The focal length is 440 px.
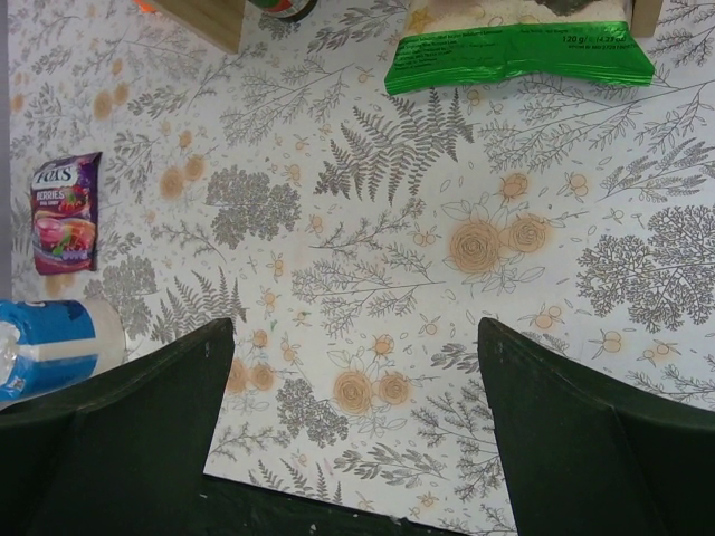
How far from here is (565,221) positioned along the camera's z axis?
32.3 cm

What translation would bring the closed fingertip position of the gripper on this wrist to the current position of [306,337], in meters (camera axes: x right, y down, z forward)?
(-0.049, 0.044, 0.279)

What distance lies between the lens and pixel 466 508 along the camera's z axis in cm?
35.5

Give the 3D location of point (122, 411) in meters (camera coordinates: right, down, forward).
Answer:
(-0.043, 0.025, 0.080)

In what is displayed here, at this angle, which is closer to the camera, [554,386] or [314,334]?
[554,386]

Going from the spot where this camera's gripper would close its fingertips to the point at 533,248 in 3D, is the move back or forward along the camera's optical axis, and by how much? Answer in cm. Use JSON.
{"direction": "forward", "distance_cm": 18.4}

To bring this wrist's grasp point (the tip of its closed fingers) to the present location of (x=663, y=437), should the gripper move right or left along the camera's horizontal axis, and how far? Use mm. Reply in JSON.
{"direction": "right", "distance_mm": 42}

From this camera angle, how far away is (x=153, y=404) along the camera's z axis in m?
0.092

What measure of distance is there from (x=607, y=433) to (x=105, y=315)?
598mm

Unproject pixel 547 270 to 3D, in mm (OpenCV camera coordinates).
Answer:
(143, -2, 329)

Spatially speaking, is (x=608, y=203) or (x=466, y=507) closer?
(x=608, y=203)

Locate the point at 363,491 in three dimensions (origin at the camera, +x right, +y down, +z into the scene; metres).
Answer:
(0.005, 0.200, 0.398)

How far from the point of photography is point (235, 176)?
473mm

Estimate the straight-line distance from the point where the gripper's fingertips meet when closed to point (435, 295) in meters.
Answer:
0.230

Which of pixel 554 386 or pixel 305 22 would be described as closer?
pixel 554 386

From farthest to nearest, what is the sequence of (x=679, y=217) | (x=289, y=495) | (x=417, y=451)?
(x=289, y=495) → (x=417, y=451) → (x=679, y=217)

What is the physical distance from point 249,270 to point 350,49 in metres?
0.239

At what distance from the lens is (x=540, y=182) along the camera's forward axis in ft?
1.088

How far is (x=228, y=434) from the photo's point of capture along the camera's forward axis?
1.555 ft

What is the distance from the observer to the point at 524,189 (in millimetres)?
337

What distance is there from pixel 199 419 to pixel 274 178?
0.360m

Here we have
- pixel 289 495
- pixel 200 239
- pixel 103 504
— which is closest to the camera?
pixel 103 504

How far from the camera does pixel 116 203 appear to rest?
567 millimetres

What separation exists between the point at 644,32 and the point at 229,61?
388mm

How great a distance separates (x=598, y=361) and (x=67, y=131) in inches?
28.16

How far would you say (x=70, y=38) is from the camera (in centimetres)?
61.9

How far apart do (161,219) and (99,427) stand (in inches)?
19.71
